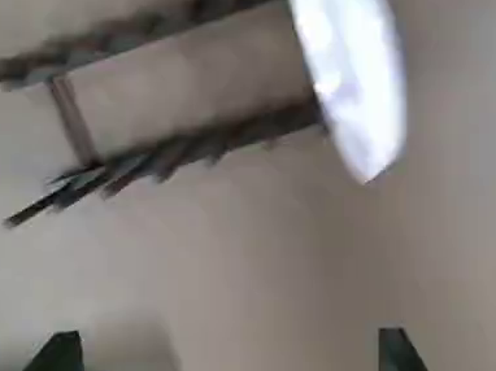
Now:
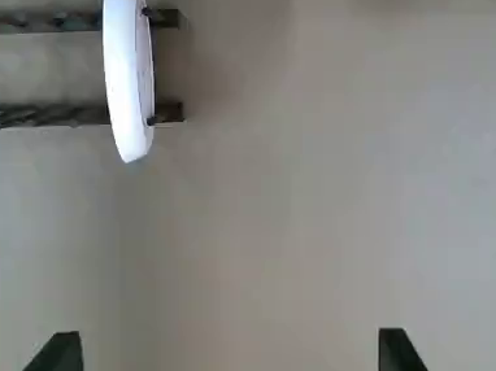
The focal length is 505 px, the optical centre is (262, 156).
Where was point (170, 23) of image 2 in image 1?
out of view
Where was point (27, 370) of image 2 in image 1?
on the gripper
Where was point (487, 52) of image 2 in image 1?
out of view
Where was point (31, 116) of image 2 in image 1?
[187, 149]
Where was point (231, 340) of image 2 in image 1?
out of view
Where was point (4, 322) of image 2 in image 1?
out of view
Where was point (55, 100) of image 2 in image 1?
[209, 121]
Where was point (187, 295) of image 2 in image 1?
[440, 331]
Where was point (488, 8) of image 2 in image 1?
out of view
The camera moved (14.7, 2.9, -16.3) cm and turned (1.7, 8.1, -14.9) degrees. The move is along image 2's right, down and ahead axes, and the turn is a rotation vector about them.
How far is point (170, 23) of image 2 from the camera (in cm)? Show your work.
In image 1: out of view, so can't triangulate
Depth ~ 57.0 cm
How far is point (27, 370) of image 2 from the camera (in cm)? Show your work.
In image 1: it moves with the camera, so can't triangulate
Depth ~ 11.8 cm
